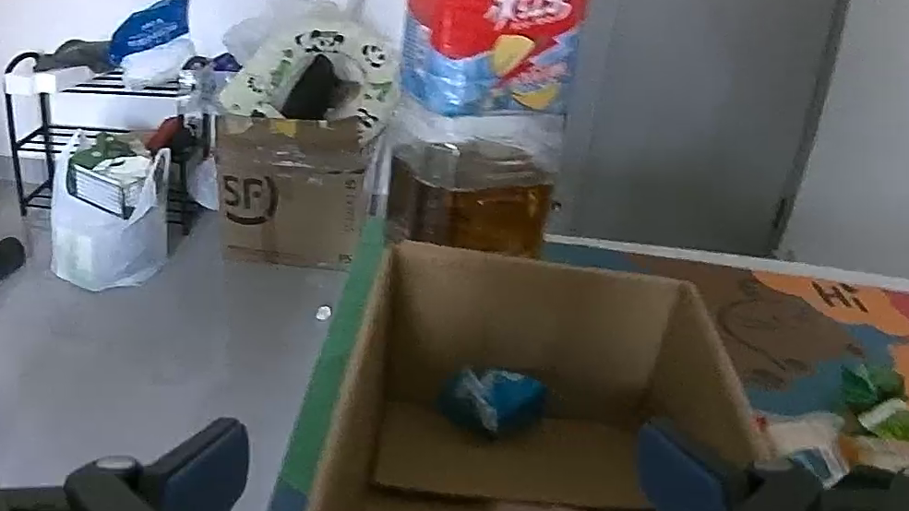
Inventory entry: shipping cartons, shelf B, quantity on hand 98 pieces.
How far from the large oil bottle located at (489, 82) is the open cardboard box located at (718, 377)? About 8.8 inches
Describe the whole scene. An open cardboard box with a shiny blue item inside sits on a colorful mat, with gripper fingers visible at the lower edges and some packaged items to the right. Behind it are a clear container of amber liquid and a red and blue chip package. Further back, a taped cardboard box, a full white plastic bag and a black rack stand on a grey floor near a grey door.
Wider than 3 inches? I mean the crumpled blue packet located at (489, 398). No
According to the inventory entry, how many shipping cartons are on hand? 98 pieces
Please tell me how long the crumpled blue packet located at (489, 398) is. About 2.2 inches
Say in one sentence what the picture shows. A gripper's view of an open cardboard box holding a shiny blue item, in a room with a rack, bags and another cardboard box in the background.
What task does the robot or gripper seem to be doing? Packing items into a box
